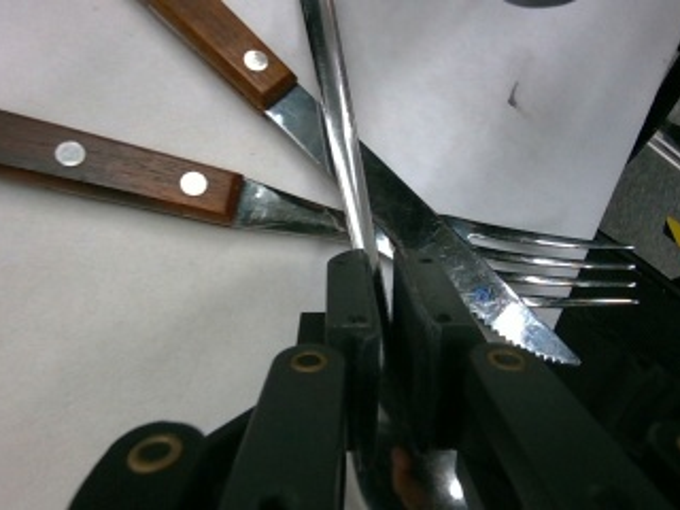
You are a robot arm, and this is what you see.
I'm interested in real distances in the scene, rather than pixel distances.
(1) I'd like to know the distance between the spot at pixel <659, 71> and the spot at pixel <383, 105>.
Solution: ~11.5cm
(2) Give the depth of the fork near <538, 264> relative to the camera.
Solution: ~13.7cm
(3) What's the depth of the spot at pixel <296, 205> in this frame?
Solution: ~11.6cm
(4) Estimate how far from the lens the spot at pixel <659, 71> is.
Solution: ~17.1cm
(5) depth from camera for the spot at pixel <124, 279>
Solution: ~10.8cm
